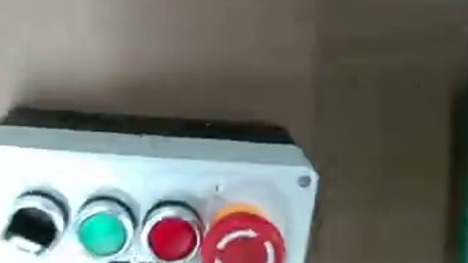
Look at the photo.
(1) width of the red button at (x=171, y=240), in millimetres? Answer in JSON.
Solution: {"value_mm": 24}
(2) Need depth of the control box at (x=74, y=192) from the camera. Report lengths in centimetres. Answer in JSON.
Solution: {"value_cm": 25.7}
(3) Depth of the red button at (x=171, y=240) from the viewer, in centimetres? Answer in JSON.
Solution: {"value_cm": 25.1}
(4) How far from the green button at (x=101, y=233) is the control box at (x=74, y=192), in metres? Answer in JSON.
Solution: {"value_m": 0.024}
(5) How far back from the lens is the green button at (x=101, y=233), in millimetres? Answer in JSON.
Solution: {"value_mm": 252}
